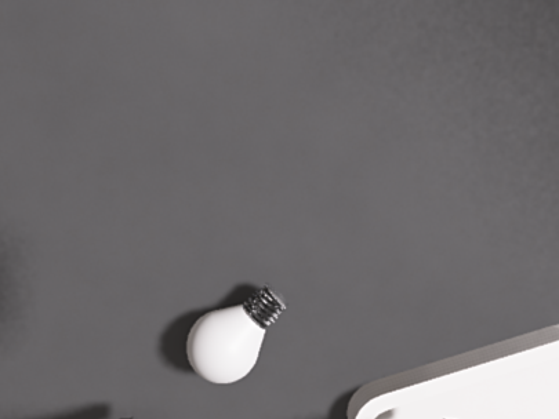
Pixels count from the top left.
In the real scene, the bulb at column 232, row 336 and the surface at column 458, row 116 are separated by 11.2 cm, point to point.
Looking through the camera, the bulb at column 232, row 336 is about 12.7 cm away.
Seen from the camera, the surface at column 297, row 295 lies at a depth of 15.0 cm.
From the lens, the surface at column 94, row 234 is about 14.4 cm away.
Straight-line distance, the surface at column 222, row 287 to the surface at column 57, row 353: 6.9 cm.
The direct distance between the surface at column 134, row 10 and the surface at column 297, row 295 works out to 11.6 cm.
